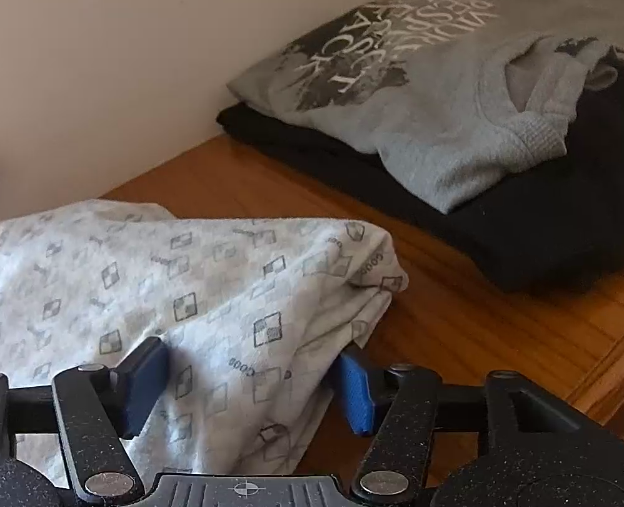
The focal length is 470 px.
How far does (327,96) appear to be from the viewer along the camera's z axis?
350mm

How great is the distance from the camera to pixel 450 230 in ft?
0.64

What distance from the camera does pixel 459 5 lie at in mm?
375

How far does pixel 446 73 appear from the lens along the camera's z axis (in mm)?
264

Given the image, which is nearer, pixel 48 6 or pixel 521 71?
pixel 521 71

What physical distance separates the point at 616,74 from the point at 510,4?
0.538 feet

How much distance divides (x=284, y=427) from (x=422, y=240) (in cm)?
13.3

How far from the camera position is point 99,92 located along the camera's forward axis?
0.40 metres

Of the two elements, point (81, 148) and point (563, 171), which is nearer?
point (563, 171)

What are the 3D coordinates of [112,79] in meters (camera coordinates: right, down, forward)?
(-0.188, -0.169, 0.396)

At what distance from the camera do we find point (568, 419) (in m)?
0.07

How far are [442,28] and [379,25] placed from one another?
0.243ft

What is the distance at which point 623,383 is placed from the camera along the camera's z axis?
5.34 inches

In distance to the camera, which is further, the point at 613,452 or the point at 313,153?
the point at 313,153

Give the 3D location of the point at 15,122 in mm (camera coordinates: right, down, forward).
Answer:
(-278, -124, 364)

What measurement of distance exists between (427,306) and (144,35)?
373 millimetres

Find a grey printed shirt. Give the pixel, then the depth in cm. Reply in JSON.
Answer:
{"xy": [439, 87], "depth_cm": 25.6}

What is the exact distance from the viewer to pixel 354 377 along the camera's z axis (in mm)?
108

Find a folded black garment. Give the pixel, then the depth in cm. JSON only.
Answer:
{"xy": [583, 200], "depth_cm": 17.0}
